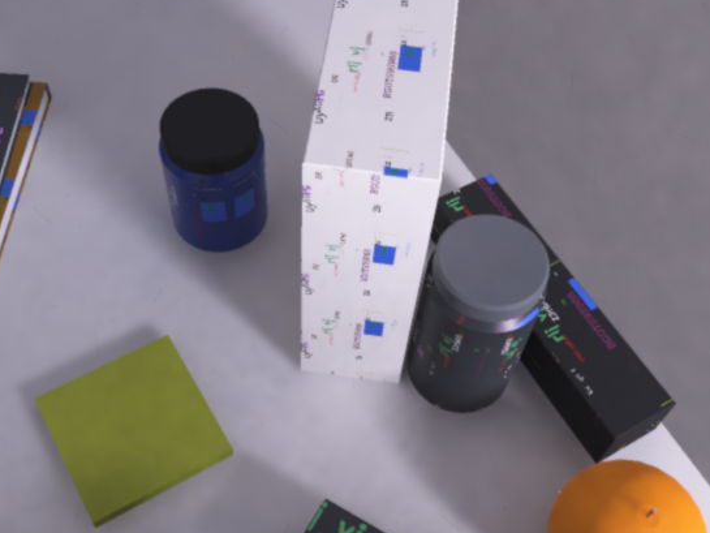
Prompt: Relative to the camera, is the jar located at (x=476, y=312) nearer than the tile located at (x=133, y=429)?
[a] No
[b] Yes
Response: b

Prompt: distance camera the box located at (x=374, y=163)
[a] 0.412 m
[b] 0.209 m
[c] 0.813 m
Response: a

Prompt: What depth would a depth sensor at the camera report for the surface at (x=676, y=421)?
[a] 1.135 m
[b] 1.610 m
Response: a

